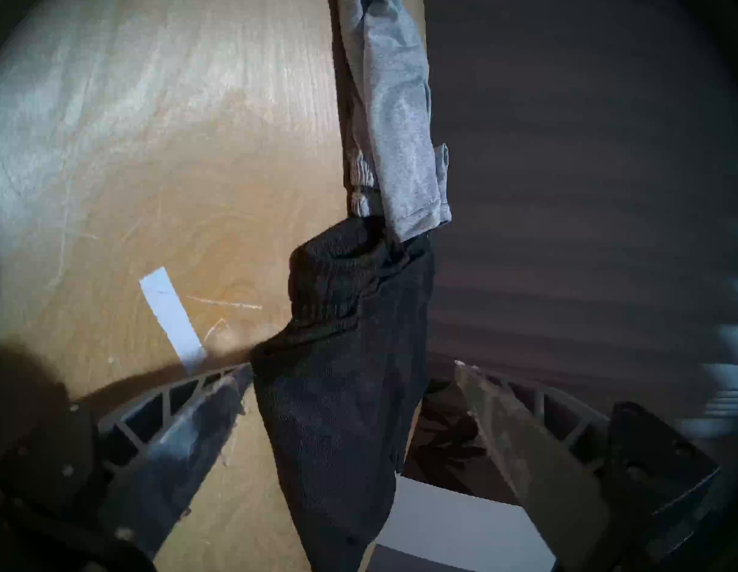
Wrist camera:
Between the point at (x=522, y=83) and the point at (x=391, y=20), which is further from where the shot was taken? The point at (x=522, y=83)
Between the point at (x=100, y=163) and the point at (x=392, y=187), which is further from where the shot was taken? The point at (x=392, y=187)
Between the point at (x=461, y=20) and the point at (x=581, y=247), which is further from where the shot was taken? The point at (x=581, y=247)
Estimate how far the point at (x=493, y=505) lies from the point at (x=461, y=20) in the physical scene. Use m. 1.393 metres
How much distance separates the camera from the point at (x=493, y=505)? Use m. 0.742 metres
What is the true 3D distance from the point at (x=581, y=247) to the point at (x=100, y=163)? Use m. 1.173 metres
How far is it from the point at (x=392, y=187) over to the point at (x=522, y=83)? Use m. 0.877 metres
